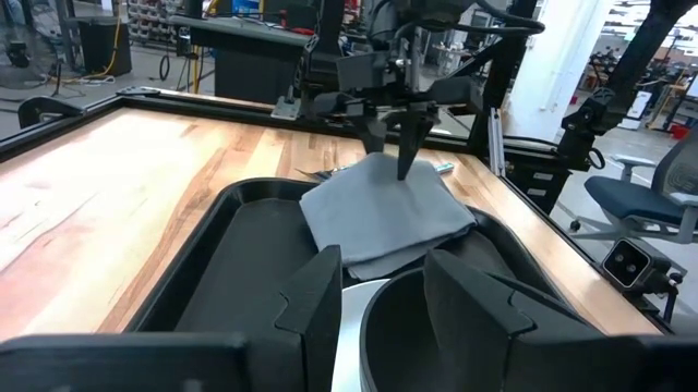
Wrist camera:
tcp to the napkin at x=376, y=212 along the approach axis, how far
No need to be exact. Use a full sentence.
Ignoring sideways offset, the napkin at x=376, y=212 is ahead of the fingertips along the gripper's axis by 26 cm.
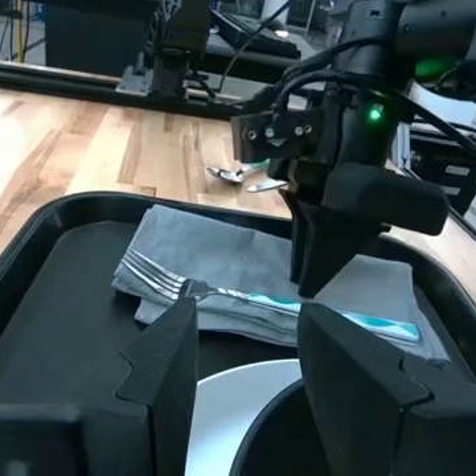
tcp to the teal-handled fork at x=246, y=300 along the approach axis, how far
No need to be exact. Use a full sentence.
Ignoring sideways offset, the teal-handled fork at x=246, y=300 is ahead of the fingertips along the gripper's axis by 18 cm.
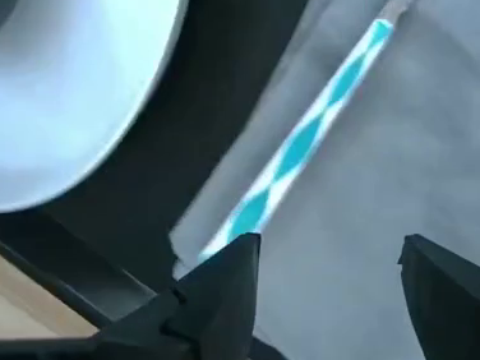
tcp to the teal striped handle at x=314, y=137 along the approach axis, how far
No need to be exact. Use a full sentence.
Ignoring sideways offset, the teal striped handle at x=314, y=137 is ahead of the fingertips along the gripper's axis by 6 cm.
